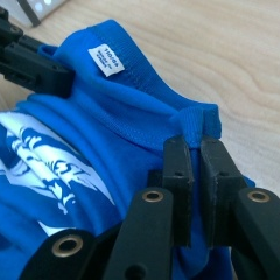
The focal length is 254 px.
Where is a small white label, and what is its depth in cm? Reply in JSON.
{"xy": [105, 60], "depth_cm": 12.4}
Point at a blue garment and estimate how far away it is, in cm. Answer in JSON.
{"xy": [116, 111], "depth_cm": 12.5}
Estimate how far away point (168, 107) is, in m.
0.123
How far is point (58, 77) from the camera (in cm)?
15.5
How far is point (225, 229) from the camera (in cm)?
8.0
